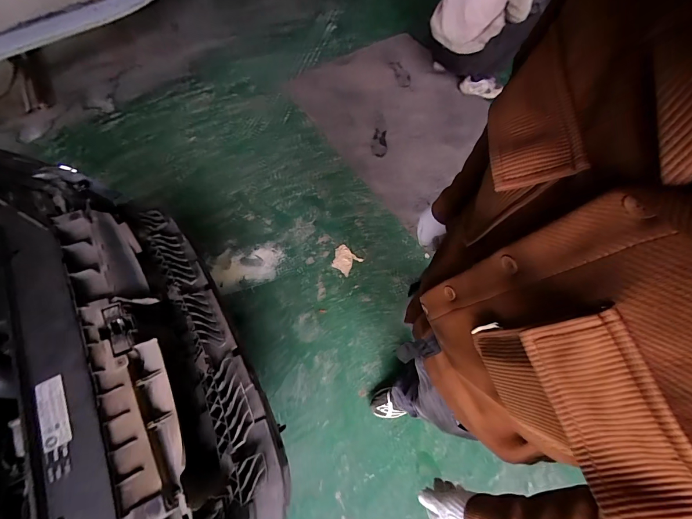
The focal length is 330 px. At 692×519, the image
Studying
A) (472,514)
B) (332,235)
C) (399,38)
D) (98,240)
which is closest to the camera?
(472,514)

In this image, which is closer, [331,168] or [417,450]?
[417,450]

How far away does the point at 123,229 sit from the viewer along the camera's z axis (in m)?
0.93

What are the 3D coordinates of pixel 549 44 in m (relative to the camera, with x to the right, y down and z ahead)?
(0.154, -0.163, 0.249)

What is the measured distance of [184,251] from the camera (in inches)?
40.79

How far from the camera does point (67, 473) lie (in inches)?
23.11

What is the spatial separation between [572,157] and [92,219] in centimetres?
107.4

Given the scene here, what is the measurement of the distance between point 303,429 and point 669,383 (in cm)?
130.7

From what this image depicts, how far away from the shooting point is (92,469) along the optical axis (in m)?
0.59

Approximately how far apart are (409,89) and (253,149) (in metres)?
1.01

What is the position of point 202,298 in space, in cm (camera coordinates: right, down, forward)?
(-41.8, 11.2, 95.7)

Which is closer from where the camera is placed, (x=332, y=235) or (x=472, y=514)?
(x=472, y=514)

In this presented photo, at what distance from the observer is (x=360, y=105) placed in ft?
6.50

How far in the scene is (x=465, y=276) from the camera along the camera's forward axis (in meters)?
0.32

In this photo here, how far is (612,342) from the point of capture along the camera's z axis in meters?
0.19

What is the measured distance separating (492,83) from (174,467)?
2238mm

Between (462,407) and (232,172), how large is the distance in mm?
1730

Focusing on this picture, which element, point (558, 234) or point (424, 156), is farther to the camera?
point (424, 156)

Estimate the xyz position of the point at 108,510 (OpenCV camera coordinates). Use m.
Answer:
(-0.414, 0.437, 0.572)

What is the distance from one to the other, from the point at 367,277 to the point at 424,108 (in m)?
1.11

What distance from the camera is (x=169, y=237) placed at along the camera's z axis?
41.37 inches

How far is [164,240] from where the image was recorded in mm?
1034

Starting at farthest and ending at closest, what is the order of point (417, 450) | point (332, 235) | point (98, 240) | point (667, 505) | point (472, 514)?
point (332, 235) → point (417, 450) → point (98, 240) → point (472, 514) → point (667, 505)
